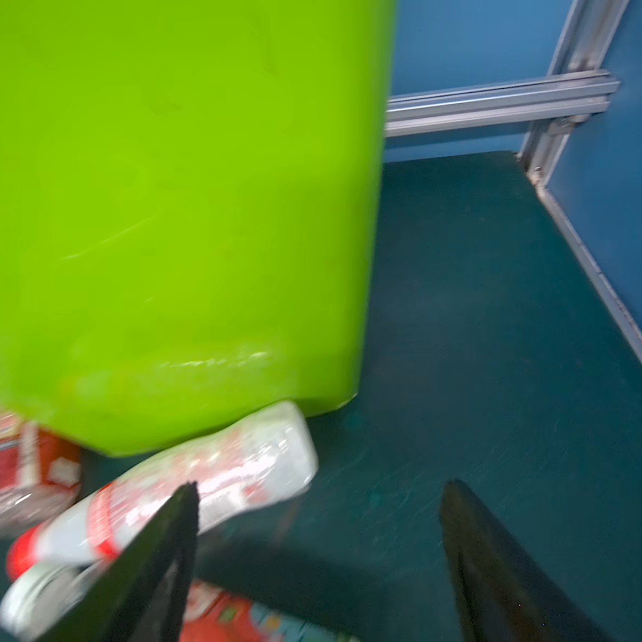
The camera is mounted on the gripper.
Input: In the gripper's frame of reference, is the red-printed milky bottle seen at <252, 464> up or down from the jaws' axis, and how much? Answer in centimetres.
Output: 9.9 down
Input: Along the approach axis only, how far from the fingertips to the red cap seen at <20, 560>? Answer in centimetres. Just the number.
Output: 7.9
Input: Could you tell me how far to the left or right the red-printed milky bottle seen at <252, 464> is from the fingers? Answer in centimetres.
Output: 3.6 to the left
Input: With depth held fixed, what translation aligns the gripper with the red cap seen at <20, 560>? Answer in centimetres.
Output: 19.1 to the left; 16.4 down
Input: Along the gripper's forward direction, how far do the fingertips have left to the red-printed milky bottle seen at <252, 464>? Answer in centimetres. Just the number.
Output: 9.5
